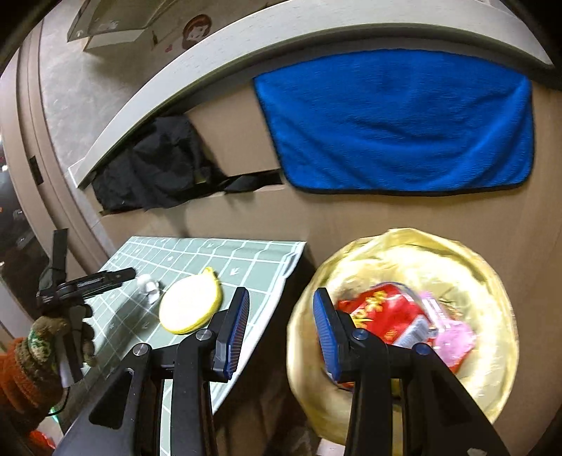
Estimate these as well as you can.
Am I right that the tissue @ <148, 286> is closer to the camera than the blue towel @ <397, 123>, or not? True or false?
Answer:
false
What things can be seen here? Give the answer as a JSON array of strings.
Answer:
["blue cloth", "black cloth", "bin with a yellowish liner", "red packaging", "pink crumpled item", "table with a green lined cover", "round white item with a yellow edge", "crumpled white item", "black gripper fingers"]
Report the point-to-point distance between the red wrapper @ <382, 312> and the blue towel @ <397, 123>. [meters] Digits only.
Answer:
0.191
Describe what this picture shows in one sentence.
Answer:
Black gripper fingers reach into a view of a table with a green lined cover and a bin with a yellowish liner holding red and pink waste, with a blue cloth hanging behind.
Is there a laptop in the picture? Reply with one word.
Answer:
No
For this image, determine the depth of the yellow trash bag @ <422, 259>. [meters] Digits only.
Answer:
0.226
